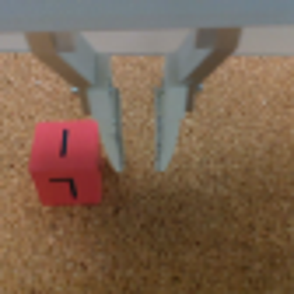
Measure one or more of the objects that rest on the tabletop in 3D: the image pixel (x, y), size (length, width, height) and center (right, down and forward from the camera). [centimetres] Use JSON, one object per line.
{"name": "red cube", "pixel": [64, 162], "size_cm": [3.6, 3.5, 3.5], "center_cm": [-4.4, 1.0, 21.3]}

